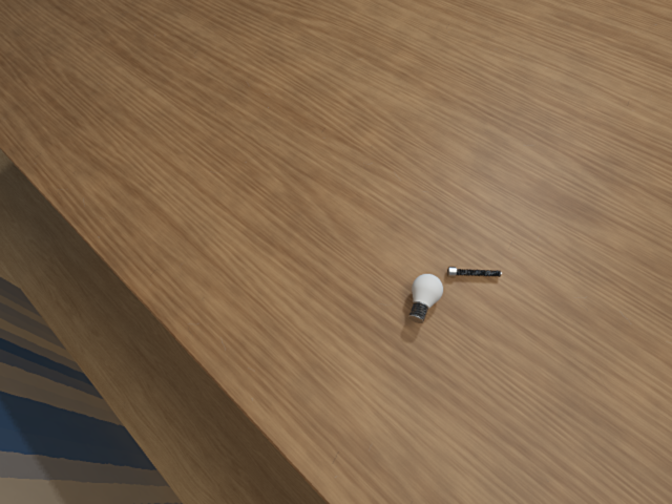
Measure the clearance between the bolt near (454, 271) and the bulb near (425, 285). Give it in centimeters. 2cm
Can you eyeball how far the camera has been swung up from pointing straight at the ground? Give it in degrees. 30°
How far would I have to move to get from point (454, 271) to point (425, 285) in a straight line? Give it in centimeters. 5cm
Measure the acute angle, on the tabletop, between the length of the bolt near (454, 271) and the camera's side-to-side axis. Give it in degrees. 5°
